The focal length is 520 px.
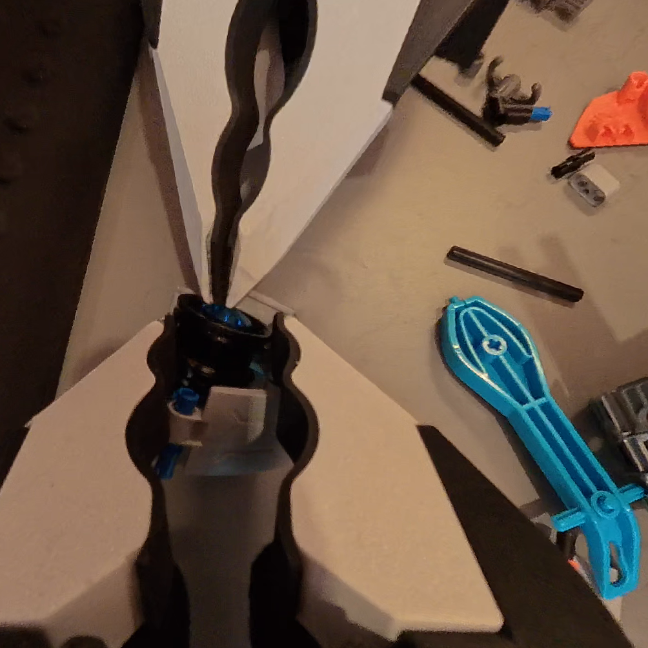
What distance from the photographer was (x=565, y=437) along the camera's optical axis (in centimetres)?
17.1

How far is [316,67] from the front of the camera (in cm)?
12.4

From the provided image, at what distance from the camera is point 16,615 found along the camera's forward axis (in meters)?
0.054

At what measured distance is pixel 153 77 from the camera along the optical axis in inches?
8.35

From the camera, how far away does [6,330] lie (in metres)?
0.139

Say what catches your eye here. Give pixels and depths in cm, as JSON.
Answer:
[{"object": "grey table", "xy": [375, 221], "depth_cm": 20.5}, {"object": "black axle", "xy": [512, 273], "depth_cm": 20.1}, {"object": "small assembly", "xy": [234, 412], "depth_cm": 12.9}, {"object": "black wheel", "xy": [212, 321], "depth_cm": 13.8}]

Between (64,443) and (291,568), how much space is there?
0.140 feet

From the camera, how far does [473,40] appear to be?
22.8 cm

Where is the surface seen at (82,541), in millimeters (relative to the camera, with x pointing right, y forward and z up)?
(-33, 64, -30)

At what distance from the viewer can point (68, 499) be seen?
70 millimetres

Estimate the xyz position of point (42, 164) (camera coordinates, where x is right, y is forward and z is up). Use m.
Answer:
(-0.094, 0.163, 0.052)

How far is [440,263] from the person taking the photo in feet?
0.666
